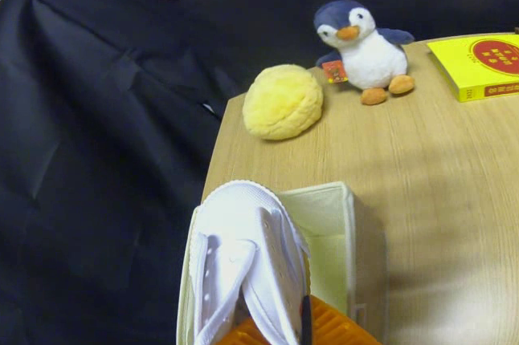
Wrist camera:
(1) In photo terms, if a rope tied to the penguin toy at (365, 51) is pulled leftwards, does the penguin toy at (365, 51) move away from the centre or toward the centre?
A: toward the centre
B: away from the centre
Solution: A: toward the centre
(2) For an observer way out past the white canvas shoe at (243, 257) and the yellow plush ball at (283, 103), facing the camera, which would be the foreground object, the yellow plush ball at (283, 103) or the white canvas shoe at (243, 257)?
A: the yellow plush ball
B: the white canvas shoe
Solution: A: the yellow plush ball
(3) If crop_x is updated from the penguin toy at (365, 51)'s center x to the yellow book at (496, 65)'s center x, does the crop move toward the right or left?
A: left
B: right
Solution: B: right
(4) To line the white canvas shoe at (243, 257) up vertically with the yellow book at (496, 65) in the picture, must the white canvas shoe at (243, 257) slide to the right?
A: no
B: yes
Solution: B: yes
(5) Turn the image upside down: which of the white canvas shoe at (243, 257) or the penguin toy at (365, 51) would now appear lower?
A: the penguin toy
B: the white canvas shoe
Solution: A: the penguin toy
